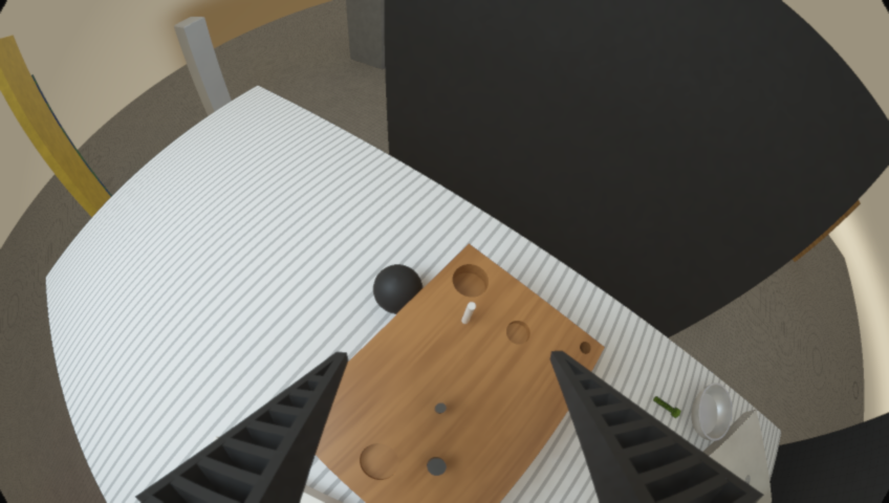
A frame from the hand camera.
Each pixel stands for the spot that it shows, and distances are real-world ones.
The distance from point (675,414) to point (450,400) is 23 centimeters.
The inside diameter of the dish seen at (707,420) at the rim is 6 centimeters.
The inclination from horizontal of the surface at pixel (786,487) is 90°.
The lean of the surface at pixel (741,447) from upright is 90°.
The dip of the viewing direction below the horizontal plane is 58°.
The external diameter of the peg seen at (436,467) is 1 centimeter.
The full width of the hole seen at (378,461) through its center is 2 centimeters.
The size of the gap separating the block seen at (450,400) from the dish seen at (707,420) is 15 centimeters.
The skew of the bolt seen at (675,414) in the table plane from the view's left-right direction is 37°.
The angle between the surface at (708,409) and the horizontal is 0°.
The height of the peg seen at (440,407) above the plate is 1 centimeter.
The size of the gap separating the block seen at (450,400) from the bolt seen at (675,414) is 10 centimeters.
